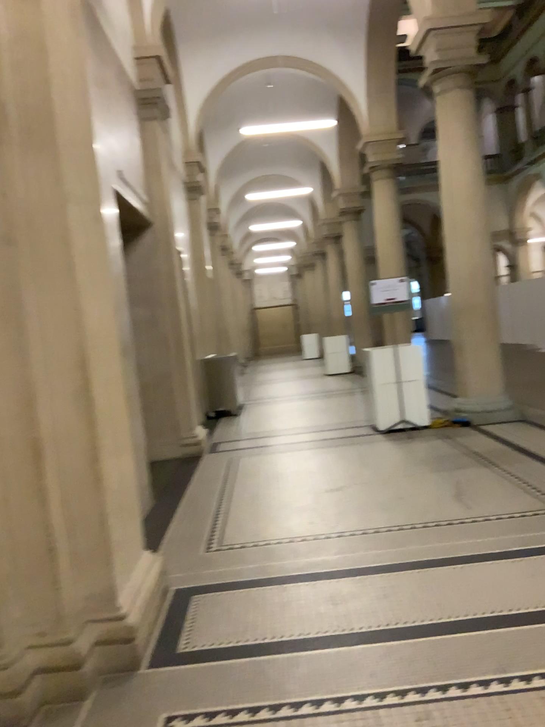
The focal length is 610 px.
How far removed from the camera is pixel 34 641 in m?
2.44

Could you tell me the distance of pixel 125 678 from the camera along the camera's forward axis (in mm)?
2561

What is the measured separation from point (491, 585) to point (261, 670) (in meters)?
1.25

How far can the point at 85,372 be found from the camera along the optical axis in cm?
267

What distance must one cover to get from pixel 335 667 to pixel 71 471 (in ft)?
4.49

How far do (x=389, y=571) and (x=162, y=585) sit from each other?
1.27 meters

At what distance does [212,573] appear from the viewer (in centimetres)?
352

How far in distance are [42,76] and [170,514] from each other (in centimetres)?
323

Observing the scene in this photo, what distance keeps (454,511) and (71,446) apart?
2.67 metres

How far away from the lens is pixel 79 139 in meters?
2.89

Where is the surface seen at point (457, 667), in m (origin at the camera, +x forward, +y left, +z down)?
(2.37, -0.71, 1.19)

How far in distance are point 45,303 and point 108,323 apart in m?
0.40

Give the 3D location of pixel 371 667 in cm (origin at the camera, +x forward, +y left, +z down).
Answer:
(243, -39, 122)

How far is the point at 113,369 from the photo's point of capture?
10.00 ft

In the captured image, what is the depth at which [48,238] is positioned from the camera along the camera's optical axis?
2.64m

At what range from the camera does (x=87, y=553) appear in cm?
271

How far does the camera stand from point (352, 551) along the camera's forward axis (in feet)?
12.0

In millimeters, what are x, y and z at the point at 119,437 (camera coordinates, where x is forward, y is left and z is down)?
(3043, 772, 380)
